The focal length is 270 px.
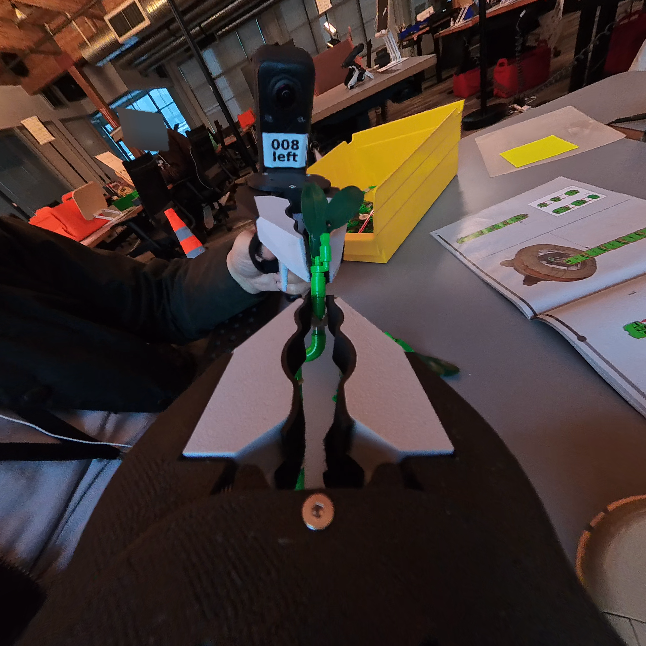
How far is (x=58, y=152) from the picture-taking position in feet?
15.576

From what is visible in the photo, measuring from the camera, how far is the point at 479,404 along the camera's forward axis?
0.652ft

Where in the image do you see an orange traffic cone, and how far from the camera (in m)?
[183, 230], 1.464 m

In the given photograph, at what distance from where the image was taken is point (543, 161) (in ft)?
1.316

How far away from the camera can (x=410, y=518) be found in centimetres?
4.9

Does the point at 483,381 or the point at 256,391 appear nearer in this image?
the point at 256,391

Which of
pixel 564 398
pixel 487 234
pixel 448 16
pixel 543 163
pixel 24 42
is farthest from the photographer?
pixel 24 42

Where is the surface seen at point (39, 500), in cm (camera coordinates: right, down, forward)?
(-25.2, 15.8, 24.2)

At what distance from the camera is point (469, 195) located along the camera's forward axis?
16.22 inches

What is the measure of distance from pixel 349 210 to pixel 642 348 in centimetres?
21.1

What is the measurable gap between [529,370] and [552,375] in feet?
0.044

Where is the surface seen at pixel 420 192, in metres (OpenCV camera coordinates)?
(0.139, -0.185, 0.386)

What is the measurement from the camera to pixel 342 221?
148 millimetres

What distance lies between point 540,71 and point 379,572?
4265 millimetres

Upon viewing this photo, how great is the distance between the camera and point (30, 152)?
14.690 ft

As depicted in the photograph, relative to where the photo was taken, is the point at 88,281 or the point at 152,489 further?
the point at 88,281

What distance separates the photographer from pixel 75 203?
2177mm

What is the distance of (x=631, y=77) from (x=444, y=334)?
26.21 inches
